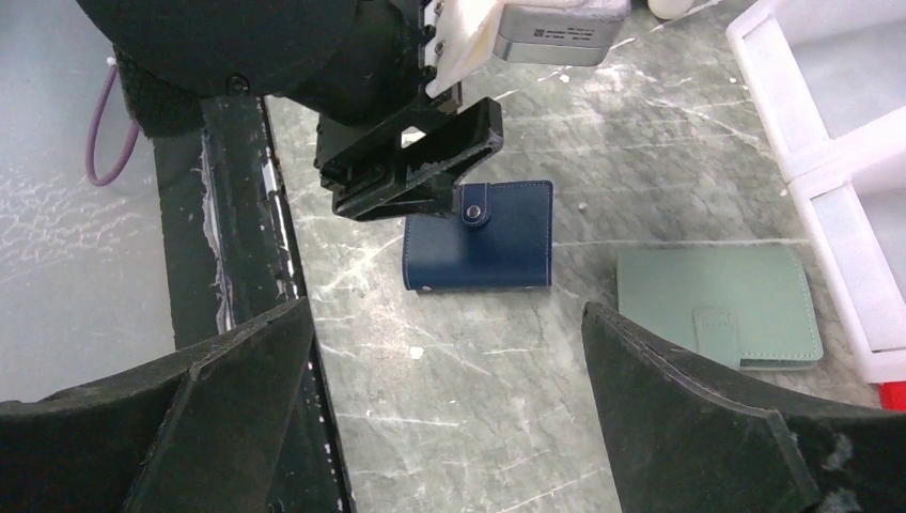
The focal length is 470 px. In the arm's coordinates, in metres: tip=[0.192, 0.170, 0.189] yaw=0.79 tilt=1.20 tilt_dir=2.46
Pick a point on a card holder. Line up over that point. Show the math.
Card holder: pixel (480, 248)
Going straight down, the gripper lands at: (518, 361)
Offset right in the image ≈ -0.020 m
Offset up in the image ≈ 0.074 m
Image right, in the arm's axes = (cos(yaw), sin(yaw)) = (cos(0.79), sin(0.79)) = (0.704, 0.710)
Image up, in the arm's axes = (-sin(yaw), cos(yaw)) = (-0.710, 0.704)
Move = offset right × image right + offset up × image up = -0.020 × (0.704, 0.710) + 0.074 × (-0.710, 0.704) = (-0.067, 0.038) m
Goal = tip + move = (0.192, 0.170) + (-0.067, 0.038) = (0.125, 0.208) m
Distance to move = √((-0.067)² + 0.038²) = 0.077 m
Lined up before the move (within 0.02 m)? 0.077 ≥ 0.02, so no
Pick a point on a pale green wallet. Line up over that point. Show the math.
Pale green wallet: pixel (718, 298)
Going straight down, the gripper lands at: (518, 361)
Offset right in the image ≈ 0.123 m
Offset up in the image ≈ 0.031 m
Image right, in the arm's axes = (cos(yaw), sin(yaw)) = (cos(0.79), sin(0.79)) = (0.704, 0.710)
Image up, in the arm's axes = (-sin(yaw), cos(yaw)) = (-0.710, 0.704)
Move = offset right × image right + offset up × image up = 0.123 × (0.704, 0.710) + 0.031 × (-0.710, 0.704) = (0.065, 0.109) m
Goal = tip + move = (0.192, 0.170) + (0.065, 0.109) = (0.257, 0.279) m
Distance to move = √(0.065² + 0.109²) = 0.127 m
Lined up before the move (within 0.02 m)? 0.127 ≥ 0.02, so no
